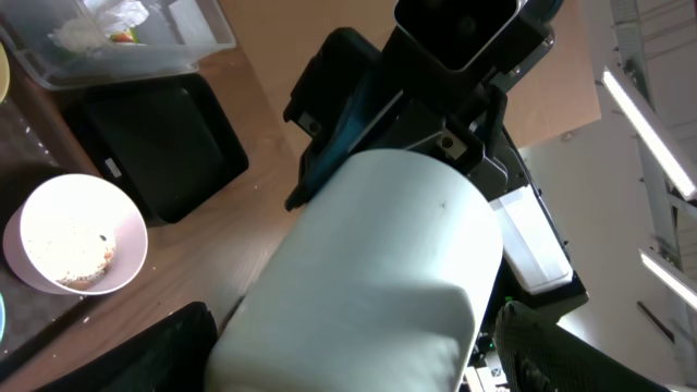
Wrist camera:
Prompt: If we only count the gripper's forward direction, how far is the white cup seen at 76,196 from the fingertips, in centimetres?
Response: about 24.9 centimetres

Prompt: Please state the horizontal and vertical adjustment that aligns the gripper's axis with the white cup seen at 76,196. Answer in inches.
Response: left by 11.0 inches / down by 3.3 inches

